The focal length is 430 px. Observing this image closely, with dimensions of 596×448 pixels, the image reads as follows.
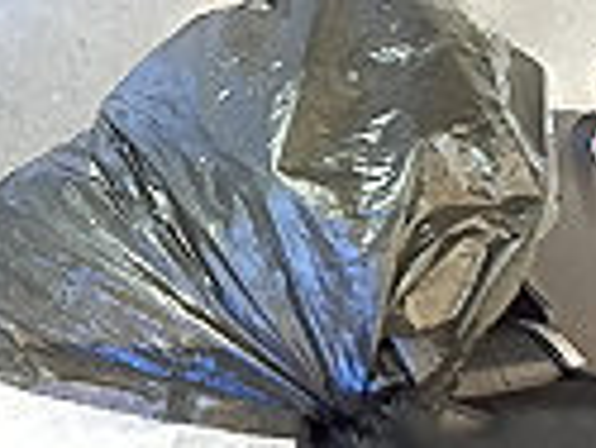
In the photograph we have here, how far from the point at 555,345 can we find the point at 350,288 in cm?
28.0

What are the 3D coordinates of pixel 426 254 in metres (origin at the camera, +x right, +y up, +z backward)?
(0.038, -0.009, -0.131)

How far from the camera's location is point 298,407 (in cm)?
11.9

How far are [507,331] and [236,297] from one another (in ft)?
0.848

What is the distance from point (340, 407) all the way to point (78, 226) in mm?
101

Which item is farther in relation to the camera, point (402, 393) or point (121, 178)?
point (121, 178)

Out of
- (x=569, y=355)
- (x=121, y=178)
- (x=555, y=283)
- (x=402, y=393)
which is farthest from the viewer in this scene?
(x=555, y=283)

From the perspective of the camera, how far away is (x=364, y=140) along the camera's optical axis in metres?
0.137

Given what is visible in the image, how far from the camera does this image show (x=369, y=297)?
118mm

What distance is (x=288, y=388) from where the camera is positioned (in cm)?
11.9

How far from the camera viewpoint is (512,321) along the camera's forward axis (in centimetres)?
33.9

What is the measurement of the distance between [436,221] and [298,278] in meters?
0.045

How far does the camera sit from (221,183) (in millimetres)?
137

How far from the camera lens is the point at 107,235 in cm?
13.9

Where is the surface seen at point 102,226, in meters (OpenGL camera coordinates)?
(-0.066, -0.001, -0.140)

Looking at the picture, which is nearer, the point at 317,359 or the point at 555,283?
the point at 317,359

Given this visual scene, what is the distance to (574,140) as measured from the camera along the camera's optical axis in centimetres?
56.1

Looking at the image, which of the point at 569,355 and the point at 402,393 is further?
the point at 569,355

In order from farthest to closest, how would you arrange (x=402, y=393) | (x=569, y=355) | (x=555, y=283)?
(x=555, y=283), (x=569, y=355), (x=402, y=393)

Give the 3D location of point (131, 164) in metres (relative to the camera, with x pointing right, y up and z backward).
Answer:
(-0.060, 0.021, -0.151)

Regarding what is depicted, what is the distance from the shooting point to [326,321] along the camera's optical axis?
0.388 ft

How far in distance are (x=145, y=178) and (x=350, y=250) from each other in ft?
0.246
